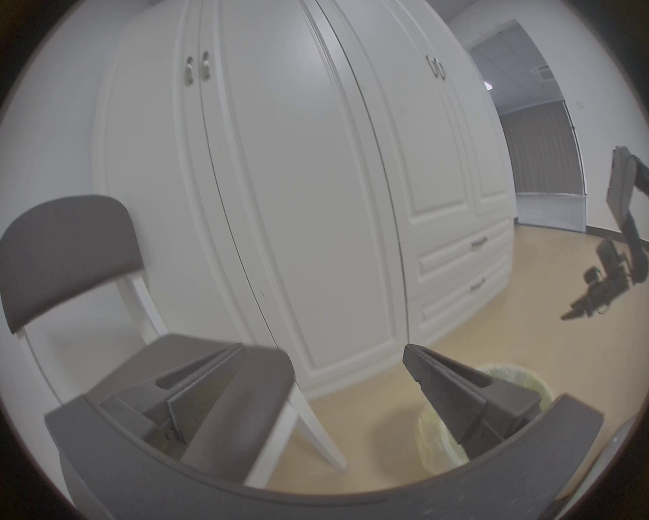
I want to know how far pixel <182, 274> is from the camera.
343mm
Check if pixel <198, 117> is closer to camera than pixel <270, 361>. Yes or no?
no
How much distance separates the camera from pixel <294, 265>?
405mm
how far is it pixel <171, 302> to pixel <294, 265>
331mm
